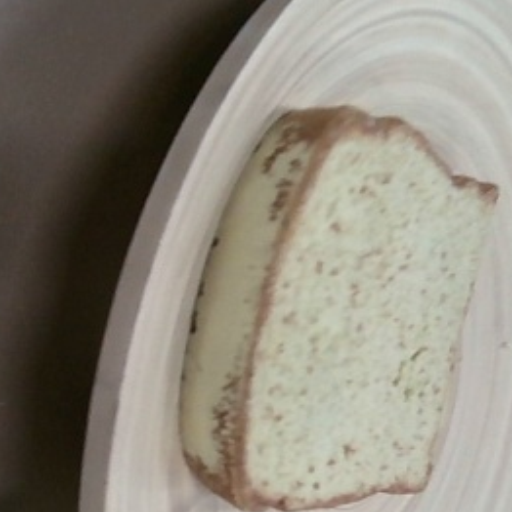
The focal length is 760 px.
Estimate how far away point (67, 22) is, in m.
0.174
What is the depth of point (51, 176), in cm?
17.9
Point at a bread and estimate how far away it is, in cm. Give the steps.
Location: (342, 266)
Opposite edges: (284, 508), (378, 117)
Apparent size = √((378 − 284)² + (508 − 117)²) = 402 px
Physical size ≈ 10.5 cm
Depth = focal length × physical size ÷ apparent size = 760 × 10.5 ÷ 402 = 19.9 cm
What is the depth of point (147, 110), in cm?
19.7
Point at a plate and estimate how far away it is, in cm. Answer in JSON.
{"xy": [432, 24], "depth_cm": 23.1}
